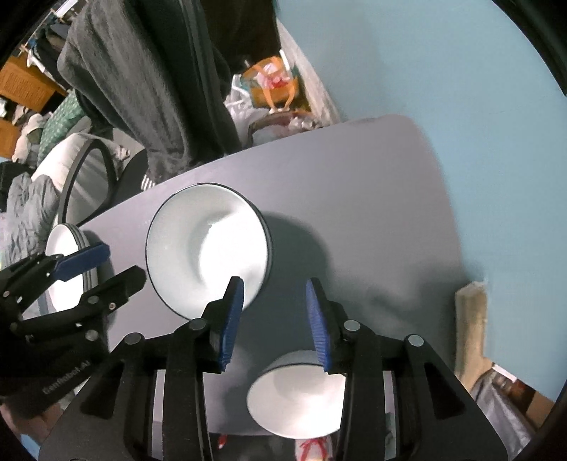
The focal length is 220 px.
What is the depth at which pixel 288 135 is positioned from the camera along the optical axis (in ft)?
2.234

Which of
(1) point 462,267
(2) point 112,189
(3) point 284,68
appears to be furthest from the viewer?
(3) point 284,68

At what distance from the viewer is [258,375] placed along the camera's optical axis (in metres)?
0.222

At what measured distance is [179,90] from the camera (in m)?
0.259

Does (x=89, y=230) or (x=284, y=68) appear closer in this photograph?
(x=89, y=230)

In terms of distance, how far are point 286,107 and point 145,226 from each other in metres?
0.651

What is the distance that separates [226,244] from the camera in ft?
0.727

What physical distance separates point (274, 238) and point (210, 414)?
0.899 ft

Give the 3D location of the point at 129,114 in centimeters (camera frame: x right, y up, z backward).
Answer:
(-28.8, 23.1, -31.8)

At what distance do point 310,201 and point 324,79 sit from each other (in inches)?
19.12

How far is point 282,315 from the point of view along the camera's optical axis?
0.225 metres

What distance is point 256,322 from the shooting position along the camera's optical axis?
0.749ft

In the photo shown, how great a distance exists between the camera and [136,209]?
0.262 meters

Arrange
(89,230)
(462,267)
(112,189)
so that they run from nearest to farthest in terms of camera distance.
1. (462,267)
2. (89,230)
3. (112,189)

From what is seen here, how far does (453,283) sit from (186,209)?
1.032ft

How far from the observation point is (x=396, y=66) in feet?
0.584

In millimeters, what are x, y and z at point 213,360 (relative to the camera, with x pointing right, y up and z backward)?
(-22, -45, -65)

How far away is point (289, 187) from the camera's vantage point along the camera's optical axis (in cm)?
23.5

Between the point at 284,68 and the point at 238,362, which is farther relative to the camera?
the point at 284,68

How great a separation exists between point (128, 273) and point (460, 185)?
12.33 inches

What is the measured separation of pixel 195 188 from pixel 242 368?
0.687ft

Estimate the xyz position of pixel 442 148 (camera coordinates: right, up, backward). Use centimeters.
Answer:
(18.5, 9.2, -17.9)
